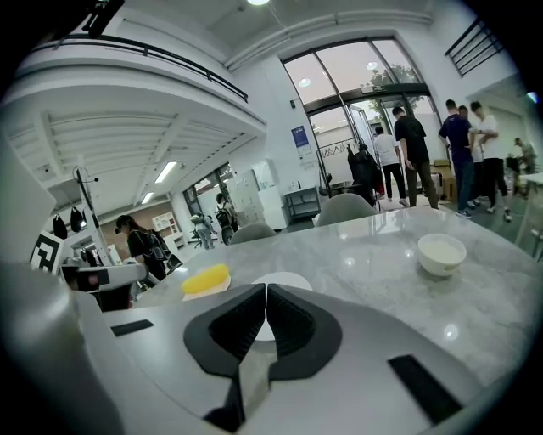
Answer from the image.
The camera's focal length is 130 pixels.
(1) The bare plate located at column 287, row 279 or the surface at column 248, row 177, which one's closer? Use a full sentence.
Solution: For the surface at column 248, row 177 versus the bare plate located at column 287, row 279, closer to the camera is the bare plate located at column 287, row 279.
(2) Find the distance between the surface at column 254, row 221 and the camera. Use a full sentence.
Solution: The camera sees the surface at column 254, row 221 at a depth of 3.32 metres.
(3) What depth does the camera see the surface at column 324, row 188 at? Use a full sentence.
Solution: The camera is separated from the surface at column 324, row 188 by 2.69 metres.
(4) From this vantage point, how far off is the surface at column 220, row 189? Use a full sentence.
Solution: Measured from the camera, the surface at column 220, row 189 is 4.21 metres away.
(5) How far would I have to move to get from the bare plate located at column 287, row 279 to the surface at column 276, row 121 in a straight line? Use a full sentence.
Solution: The distance of the bare plate located at column 287, row 279 from the surface at column 276, row 121 is about 3.50 metres.
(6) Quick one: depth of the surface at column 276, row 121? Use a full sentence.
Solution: Seen from the camera, the surface at column 276, row 121 lies at a depth of 2.68 metres.
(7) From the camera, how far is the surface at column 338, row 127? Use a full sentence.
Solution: The camera's distance to the surface at column 338, row 127 comes out to 2.40 metres.
